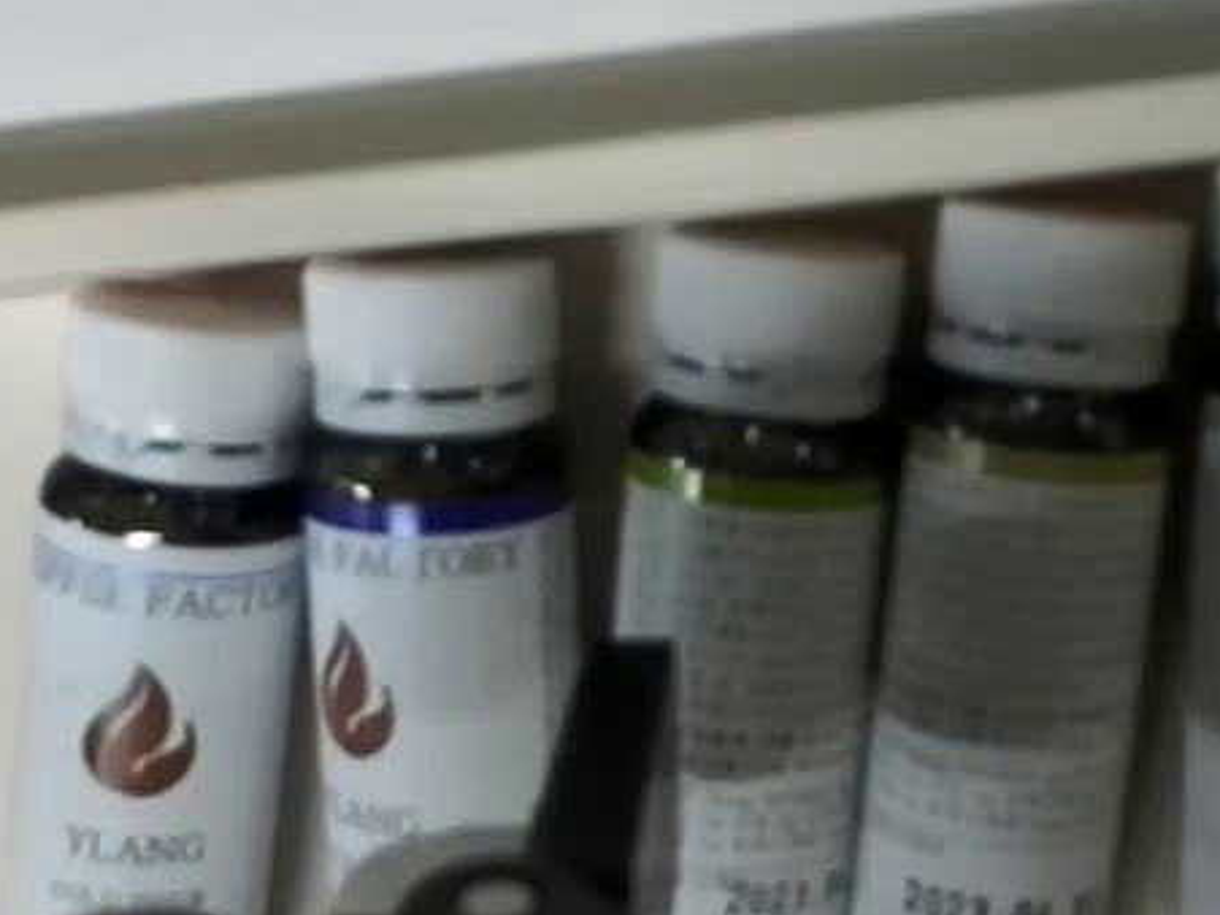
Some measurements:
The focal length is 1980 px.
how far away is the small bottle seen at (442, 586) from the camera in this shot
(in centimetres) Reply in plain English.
Looks like 17.7 centimetres.
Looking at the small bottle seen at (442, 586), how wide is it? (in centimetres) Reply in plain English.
Roughly 2.3 centimetres.
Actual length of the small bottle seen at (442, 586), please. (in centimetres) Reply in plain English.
I'd put the small bottle seen at (442, 586) at 5.3 centimetres.
